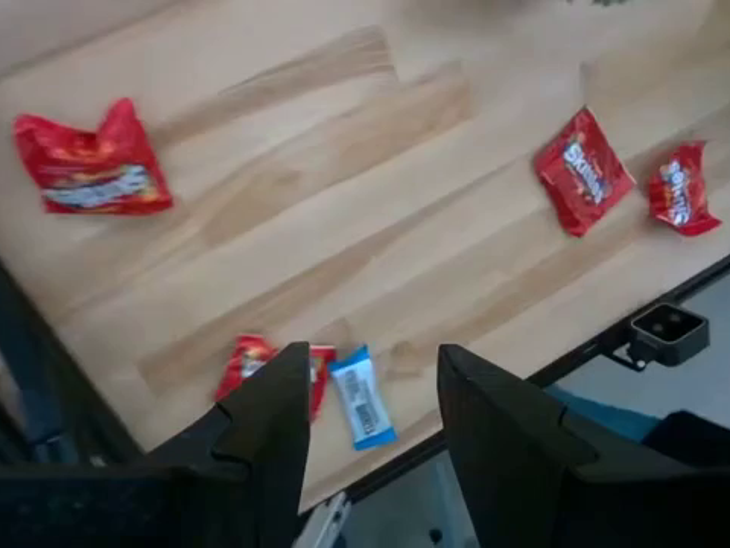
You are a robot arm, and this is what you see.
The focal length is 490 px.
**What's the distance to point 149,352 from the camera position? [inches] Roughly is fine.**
~13 inches.

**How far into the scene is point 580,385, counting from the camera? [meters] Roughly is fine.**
~0.48 meters.

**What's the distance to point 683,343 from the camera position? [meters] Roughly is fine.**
~0.42 meters.

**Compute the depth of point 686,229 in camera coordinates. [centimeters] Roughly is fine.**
~44 centimeters.

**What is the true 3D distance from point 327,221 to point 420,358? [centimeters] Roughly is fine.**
~14 centimeters.

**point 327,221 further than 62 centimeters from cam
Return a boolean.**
False

